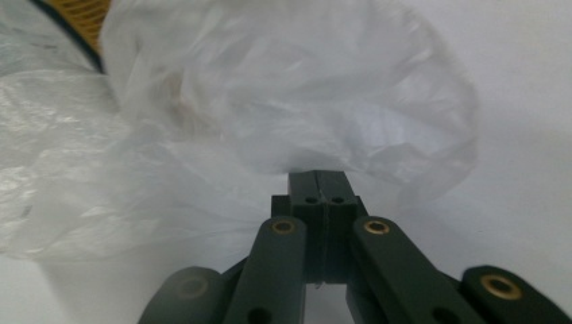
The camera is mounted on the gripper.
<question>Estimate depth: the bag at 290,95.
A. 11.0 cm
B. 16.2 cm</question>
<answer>B.</answer>
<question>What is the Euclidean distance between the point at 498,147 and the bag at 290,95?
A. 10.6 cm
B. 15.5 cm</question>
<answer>A.</answer>
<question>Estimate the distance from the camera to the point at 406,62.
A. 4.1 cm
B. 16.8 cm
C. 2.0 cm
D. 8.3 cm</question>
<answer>B.</answer>
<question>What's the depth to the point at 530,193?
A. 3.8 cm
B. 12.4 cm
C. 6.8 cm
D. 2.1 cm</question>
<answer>B.</answer>
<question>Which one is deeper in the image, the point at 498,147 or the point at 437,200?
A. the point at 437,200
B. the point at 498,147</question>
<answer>B.</answer>
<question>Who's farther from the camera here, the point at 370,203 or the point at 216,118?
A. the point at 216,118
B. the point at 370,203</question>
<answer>A.</answer>
